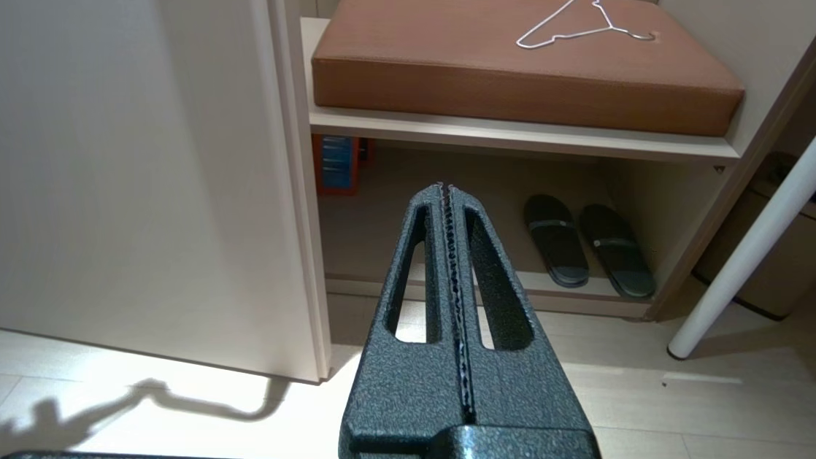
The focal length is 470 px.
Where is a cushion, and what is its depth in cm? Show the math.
Pixel: (512, 58)
Edge pixels: (321, 40), (730, 72)
Apparent span = √((730 - 321)² + (72 - 40)²) = 410 px
True span ≈ 66.5 cm
Distance = focal length × true span / apparent span = 470 × 66.5 / 410 = 76.2 cm
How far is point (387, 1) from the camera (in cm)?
92.6
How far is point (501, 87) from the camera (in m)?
0.749
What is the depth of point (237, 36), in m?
0.464
